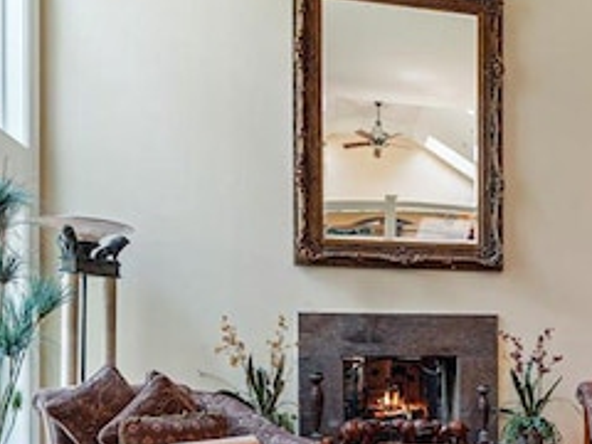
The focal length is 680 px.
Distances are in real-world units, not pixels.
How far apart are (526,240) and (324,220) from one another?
1.50 metres

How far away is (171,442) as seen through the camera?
134 inches

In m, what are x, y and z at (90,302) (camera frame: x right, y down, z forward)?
(-1.24, 0.55, 4.78)

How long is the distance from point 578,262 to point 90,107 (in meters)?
3.54

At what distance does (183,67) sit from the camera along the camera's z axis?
519 cm

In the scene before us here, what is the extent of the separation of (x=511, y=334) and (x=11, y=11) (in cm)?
383

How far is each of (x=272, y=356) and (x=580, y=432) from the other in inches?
92.0

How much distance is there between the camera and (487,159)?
494 cm

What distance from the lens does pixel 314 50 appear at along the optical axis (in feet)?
16.7

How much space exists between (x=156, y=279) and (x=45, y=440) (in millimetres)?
1269

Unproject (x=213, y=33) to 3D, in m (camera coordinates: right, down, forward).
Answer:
(-0.47, -1.23, 5.21)

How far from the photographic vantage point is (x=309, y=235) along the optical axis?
4864 mm

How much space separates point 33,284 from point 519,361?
123 inches

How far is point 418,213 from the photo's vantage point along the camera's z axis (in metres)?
4.90

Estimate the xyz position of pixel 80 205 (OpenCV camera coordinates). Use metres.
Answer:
(-1.33, -0.05, 5.07)

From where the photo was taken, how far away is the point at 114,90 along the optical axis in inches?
204

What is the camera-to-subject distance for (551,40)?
5.15 meters

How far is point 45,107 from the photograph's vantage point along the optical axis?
516 centimetres
